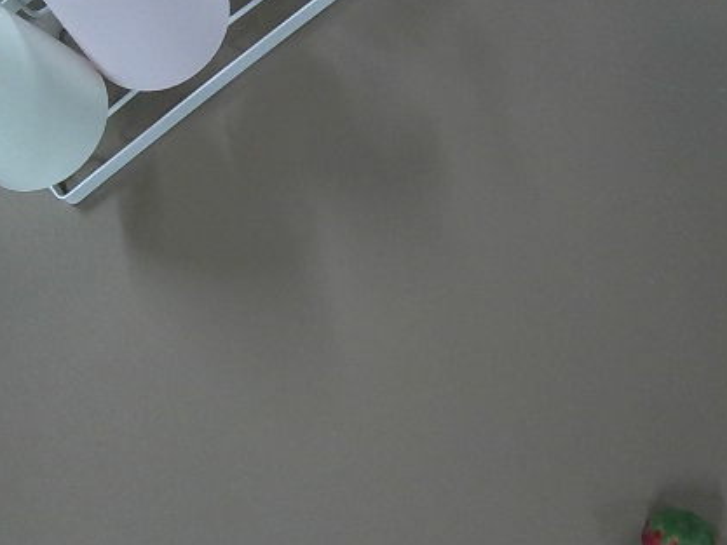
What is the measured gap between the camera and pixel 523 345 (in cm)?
43.6

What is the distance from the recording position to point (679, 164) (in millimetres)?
447

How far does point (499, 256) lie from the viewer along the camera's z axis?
44.5 centimetres

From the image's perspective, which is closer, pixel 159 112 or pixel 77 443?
pixel 77 443

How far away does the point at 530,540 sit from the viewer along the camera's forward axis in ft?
1.372

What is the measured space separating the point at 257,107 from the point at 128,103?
78 mm

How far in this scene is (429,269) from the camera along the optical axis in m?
0.447

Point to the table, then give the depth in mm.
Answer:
(455, 260), 447 mm

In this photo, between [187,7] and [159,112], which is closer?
[187,7]

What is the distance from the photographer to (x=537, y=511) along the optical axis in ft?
1.379

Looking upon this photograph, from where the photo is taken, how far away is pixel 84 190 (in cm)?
46.6

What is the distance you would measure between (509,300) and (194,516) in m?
0.204

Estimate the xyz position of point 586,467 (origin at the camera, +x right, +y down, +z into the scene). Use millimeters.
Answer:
(113, 99, 423)

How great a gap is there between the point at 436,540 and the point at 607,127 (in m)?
0.240

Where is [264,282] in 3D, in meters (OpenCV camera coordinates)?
(-0.056, 0.006, 0.452)

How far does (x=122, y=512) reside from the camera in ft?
1.429

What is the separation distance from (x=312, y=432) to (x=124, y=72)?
0.685ft

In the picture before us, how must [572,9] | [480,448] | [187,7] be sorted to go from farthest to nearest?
[572,9]
[480,448]
[187,7]
